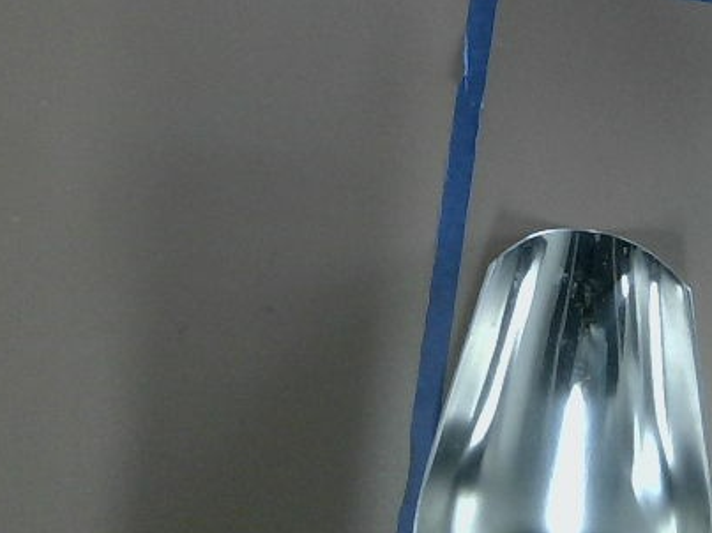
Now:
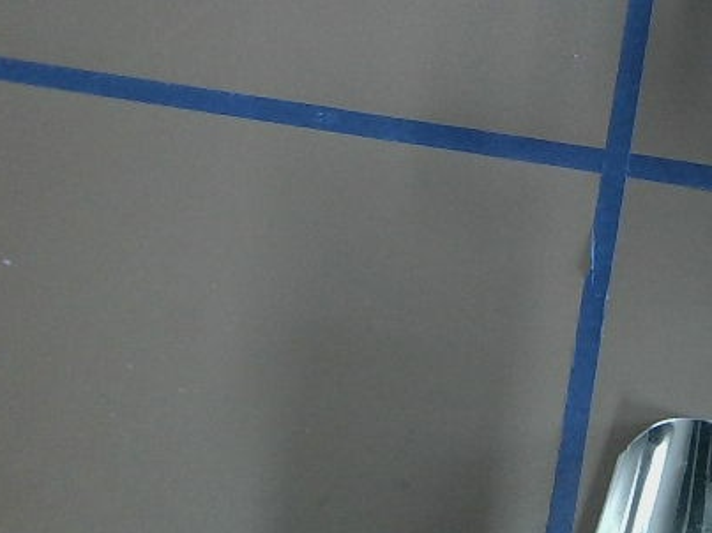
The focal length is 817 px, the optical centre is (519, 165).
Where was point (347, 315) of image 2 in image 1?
[196, 131]
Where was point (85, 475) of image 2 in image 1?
out of view
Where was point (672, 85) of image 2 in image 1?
out of view
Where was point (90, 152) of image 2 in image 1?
out of view
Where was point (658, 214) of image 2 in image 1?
[536, 13]
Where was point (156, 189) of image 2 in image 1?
out of view
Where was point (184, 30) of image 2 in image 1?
out of view
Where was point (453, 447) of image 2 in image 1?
[319, 267]
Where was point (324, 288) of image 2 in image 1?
[168, 103]
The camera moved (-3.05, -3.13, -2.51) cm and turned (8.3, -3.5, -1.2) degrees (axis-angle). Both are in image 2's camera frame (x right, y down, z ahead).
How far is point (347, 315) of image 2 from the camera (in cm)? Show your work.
Match in image 1: (196, 131)
Lens distortion: small
Corrected for the turn = (196, 131) rotated by (-8.3, 3.5, 1.2) degrees = (251, 243)
Parallax in x = 251 - 347 = -96 px
Pixels from centre = 251 - 519 = -268 px
Depth = (focal length * move right - pixels from centre * move ahead) / parallax = (817 * (-3.05) - (-268) * (-2.51)) / (-96) = (-2491.85 - 672.68) / (-96) = -3164.53 / (-96) = 33.0 cm
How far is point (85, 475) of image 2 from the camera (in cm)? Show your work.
Match in image 1: out of view, so can't triangulate
Depth: about 32.9 cm
